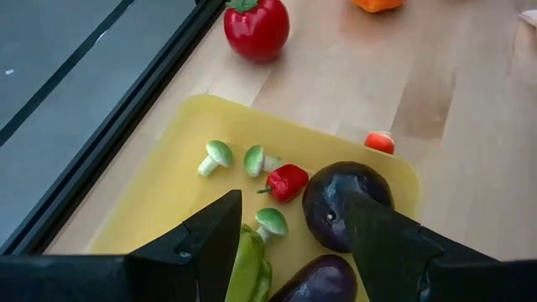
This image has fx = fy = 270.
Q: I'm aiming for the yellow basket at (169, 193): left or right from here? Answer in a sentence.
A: For alignment with the yellow basket at (169, 193), the direction of travel is left.
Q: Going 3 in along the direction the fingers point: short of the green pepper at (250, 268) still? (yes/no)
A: no
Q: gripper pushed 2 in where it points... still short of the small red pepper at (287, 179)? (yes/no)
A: yes
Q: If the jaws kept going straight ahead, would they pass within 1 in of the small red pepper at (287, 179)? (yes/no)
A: no
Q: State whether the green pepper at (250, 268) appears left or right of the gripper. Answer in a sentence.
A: Horizontally, the green pepper at (250, 268) is offset from the gripper to the left.
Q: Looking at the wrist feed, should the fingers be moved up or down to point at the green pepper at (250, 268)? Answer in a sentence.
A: To face the green pepper at (250, 268) head-on, the arm should shift in its camera frame down.
